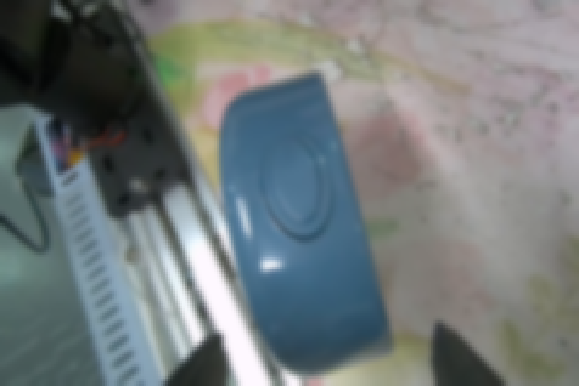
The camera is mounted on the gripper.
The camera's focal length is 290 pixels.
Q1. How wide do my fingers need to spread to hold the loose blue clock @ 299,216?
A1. 0.04 m.

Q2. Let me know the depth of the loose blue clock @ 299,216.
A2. 0.08 m.

